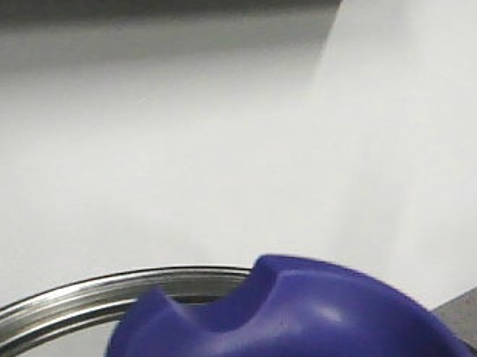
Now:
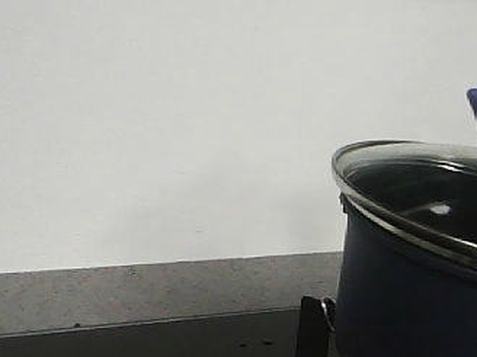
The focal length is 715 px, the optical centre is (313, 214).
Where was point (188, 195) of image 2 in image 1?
out of view
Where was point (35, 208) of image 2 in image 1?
out of view
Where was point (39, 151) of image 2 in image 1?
out of view
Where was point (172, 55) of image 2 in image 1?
out of view
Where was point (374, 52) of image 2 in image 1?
[96, 226]
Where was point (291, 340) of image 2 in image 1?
out of view
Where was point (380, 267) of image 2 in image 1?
out of view
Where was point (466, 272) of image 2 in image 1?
out of view
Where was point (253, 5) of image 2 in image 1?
out of view
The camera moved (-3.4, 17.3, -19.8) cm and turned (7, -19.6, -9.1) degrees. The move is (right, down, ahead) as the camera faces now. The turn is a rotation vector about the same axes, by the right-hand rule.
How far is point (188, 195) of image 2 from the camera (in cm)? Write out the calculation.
In image 1: out of view, so can't triangulate
Depth by eye ≈ 55.8 cm
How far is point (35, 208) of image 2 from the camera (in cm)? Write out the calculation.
In image 1: out of view, so can't triangulate
Depth by eye ≈ 51.7 cm
